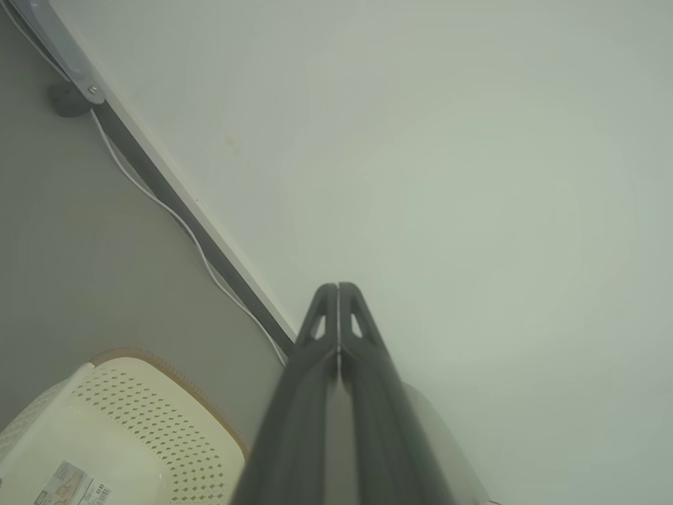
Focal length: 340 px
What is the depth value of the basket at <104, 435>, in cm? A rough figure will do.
Roughly 46 cm
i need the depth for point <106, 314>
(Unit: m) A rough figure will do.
Roughly 0.54 m
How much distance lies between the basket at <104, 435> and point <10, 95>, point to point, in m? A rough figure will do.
Roughly 0.54 m
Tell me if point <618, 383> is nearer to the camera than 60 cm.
No
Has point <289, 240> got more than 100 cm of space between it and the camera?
No
